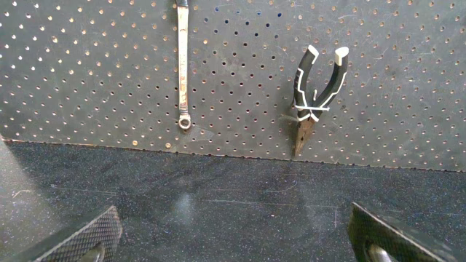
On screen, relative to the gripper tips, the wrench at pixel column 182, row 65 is higher.
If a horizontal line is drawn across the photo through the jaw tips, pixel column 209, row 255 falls below it.
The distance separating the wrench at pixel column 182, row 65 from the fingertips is 25.5 centimeters.
